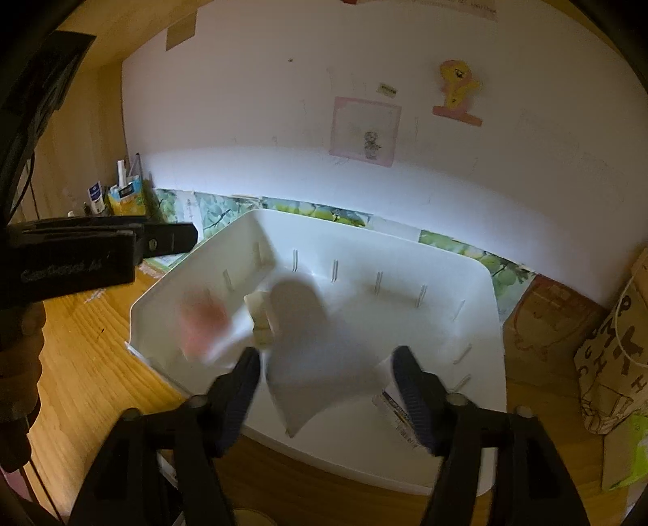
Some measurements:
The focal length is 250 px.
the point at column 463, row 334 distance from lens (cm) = 25.3
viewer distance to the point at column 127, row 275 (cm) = 7.1
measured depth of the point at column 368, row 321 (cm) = 29.2
